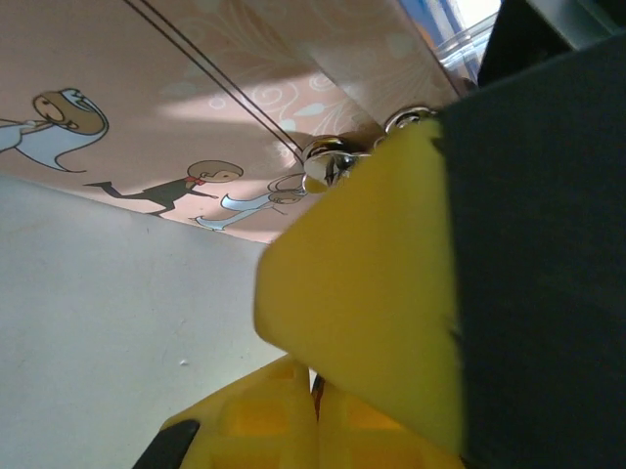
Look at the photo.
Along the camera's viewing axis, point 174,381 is 10.2 centimetres out.
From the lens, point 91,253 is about 9.5 centimetres away.
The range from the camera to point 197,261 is 12.0 centimetres.
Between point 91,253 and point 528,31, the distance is 12.7 centimetres.
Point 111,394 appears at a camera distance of 8.8 centimetres.
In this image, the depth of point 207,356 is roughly 11.3 centimetres.
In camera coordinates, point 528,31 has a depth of 10.1 centimetres.
